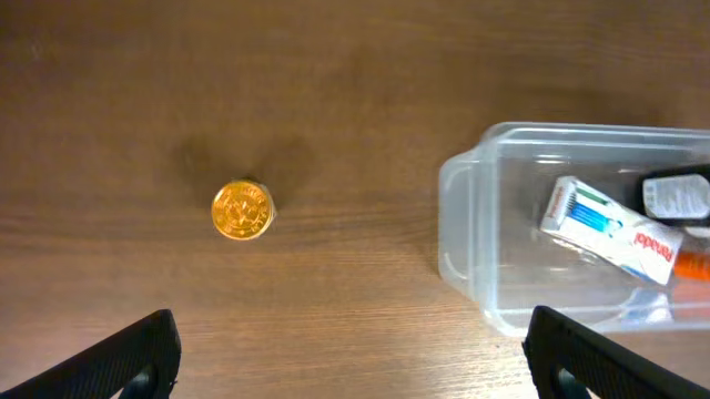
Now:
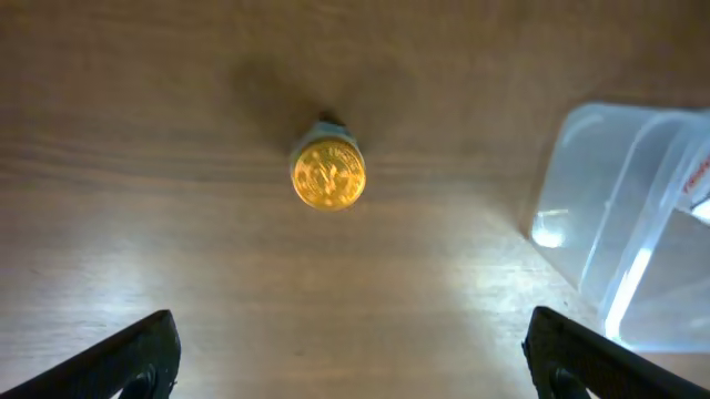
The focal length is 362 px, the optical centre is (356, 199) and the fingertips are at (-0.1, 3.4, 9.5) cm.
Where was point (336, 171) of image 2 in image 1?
[247, 205]
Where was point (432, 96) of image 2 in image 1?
[331, 161]
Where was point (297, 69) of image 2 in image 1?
[224, 145]
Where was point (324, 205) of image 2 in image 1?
[238, 235]
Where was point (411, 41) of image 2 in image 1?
[309, 121]
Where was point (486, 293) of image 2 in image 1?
[414, 335]
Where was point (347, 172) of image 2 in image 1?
[256, 205]
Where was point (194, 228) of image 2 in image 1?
[146, 282]
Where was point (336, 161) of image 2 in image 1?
[246, 196]
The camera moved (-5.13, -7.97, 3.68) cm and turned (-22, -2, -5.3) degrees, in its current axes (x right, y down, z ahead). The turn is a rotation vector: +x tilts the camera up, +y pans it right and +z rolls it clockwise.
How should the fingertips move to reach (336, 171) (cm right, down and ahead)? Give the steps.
In image 1: (247, 205)
Lens distortion: small
Corrected for the turn = (247, 205) rotated by (22, 2, 5.3) degrees = (260, 50)
Parallax in y = 50 - 171 = -121 px
Pixels from centre = 50 - 199 = -149 px
Depth = (focal length × move down - pixels from centre × move ahead) / parallax = (362 × (-7.97) - (-149) × 3.68) / (-121) = (-2885.14 - (-548.32)) / (-121) = -2336.82 / (-121) = 19.3 cm
Right of the camera = (x - centre x) × depth / focal length = (336 - 356) × 19.3 / 362 = -1.1 cm
Down from the camera = (y - centre y) × depth / focal length = (171 - 199) × 19.3 / 362 = -1.5 cm
Offset = (right, down, depth) - fingertips = (-1.1, -1.5, 19.3) - (-0.1, 3.4, 9.5) = (-1.0, -4.9, 9.8) cm
Would the fingertips close on that exact spot? no
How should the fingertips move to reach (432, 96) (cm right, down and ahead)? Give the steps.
In image 1: (331, 161)
Lens distortion: small
Corrected for the turn = (331, 161) rotated by (22, 2, 5.3) degrees = (353, 5)
Parallax in y = 5 - 96 = -91 px
Pixels from centre = 5 - 199 = -194 px
Depth = (focal length × move down - pixels from centre × move ahead) / parallax = (362 × (-7.97) - (-194) × 3.68) / (-91) = (-2885.14 - (-713.92)) / (-91) = -2171.22 / (-91) = 23.9 cm
Right of the camera = (x - centre x) × depth / focal length = (432 - 356) × 23.9 / 362 = 5.0 cm
Down from the camera = (y - centre y) × depth / focal length = (96 - 199) × 23.9 / 362 = -6.8 cm
Offset = (right, down, depth) - fingertips = (5.0, -6.8, 23.9) - (-0.1, 3.4, 9.5) = (5.1, -10.2, 14.4) cm
Would the fingertips close on that exact spot? no
